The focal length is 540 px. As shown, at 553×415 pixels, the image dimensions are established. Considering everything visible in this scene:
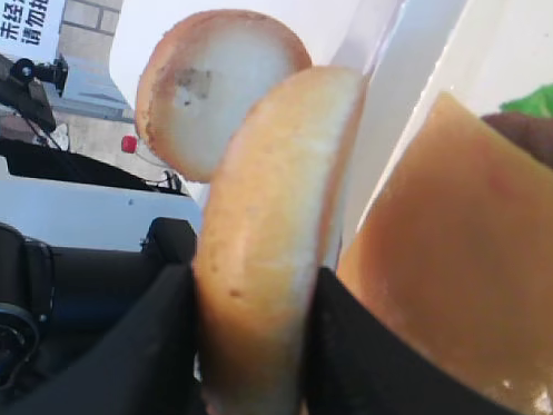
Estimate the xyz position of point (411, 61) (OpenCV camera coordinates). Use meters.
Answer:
(0.058, -0.063, 0.236)

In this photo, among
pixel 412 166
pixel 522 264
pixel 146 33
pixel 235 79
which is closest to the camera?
pixel 522 264

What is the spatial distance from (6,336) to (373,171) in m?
0.246

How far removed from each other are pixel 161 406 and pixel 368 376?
1.23 inches

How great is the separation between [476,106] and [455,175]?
0.077 metres

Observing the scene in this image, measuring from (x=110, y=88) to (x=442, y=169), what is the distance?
1038 millimetres

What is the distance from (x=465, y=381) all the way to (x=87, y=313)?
28.4cm

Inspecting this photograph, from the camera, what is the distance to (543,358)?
0.456 ft

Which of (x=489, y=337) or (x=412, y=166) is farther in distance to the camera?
(x=412, y=166)

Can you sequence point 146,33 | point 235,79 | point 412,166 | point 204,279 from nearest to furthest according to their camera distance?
point 204,279 < point 412,166 < point 235,79 < point 146,33

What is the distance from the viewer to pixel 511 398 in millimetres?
145

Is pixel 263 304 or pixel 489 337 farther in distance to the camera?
pixel 489 337

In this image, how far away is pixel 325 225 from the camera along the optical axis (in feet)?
0.324

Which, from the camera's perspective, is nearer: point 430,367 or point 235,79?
point 430,367

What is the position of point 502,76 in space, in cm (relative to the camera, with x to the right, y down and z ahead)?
(8.7, -5.1, 21.5)

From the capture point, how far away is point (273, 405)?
0.339 feet

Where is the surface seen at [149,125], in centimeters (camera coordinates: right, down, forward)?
(-6.0, -3.9, 25.3)

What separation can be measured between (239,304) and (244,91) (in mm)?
185

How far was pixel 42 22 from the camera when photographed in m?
2.373

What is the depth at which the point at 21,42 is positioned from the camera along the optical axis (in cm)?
236.6

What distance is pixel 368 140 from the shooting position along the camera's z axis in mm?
253

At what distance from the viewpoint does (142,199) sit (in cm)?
92.3

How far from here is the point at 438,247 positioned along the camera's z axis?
0.163 metres
